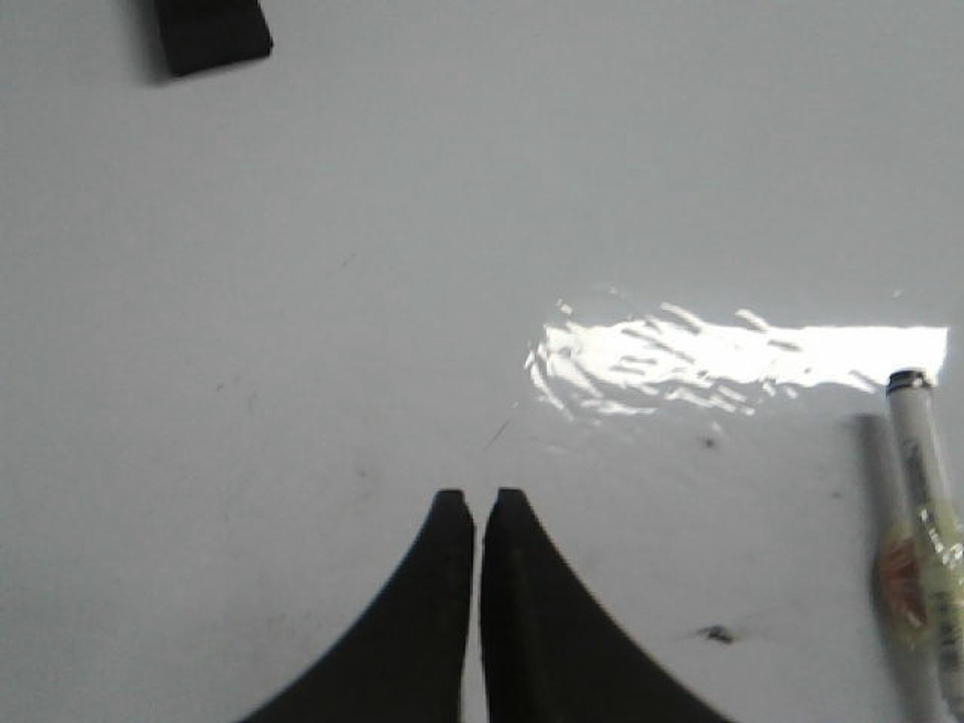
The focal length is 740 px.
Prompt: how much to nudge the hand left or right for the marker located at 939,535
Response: right 6.3 in

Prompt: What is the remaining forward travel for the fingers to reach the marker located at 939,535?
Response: 4.7 in

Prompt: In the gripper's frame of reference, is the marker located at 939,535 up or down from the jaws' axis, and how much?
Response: down 3.3 in

